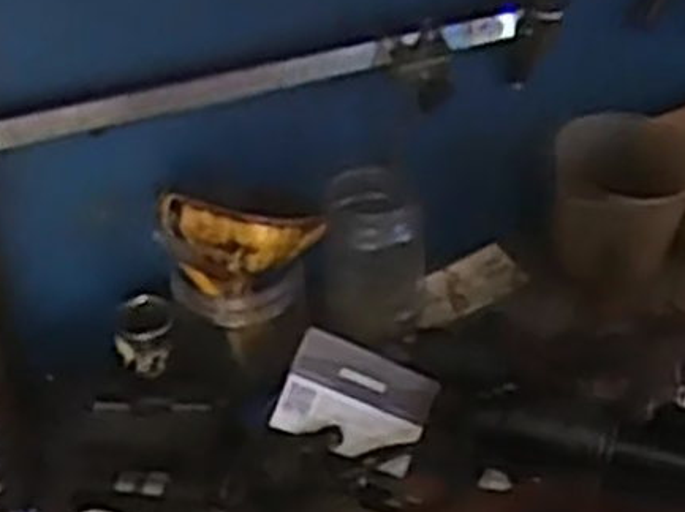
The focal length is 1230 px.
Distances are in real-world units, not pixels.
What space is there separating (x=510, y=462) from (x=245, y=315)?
0.669ft

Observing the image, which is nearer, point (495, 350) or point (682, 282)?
point (495, 350)

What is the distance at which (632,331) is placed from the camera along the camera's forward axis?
87.9 centimetres

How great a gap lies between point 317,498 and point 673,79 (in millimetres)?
468

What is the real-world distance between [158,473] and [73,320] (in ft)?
0.393

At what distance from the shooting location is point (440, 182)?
3.051 ft

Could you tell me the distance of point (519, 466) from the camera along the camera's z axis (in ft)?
2.675

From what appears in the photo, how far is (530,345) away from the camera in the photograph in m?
0.871

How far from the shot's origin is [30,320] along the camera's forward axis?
2.705 feet

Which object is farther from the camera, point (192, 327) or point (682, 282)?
point (682, 282)

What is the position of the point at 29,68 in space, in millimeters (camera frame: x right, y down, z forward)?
(-181, -109, 741)

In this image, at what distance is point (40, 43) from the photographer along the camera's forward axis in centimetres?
73.6

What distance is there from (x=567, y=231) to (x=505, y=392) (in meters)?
0.151

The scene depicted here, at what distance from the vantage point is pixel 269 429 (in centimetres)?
82.3

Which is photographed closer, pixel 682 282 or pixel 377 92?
pixel 377 92

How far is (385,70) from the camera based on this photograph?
32.48 inches

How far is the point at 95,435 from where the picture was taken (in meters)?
0.818

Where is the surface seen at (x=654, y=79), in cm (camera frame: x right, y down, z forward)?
(25.6, -14.5, 99.5)

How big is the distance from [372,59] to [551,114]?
209 mm

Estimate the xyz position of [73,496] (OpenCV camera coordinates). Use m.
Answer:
(-0.171, 0.155, 0.802)

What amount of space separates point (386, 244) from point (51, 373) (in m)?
0.245
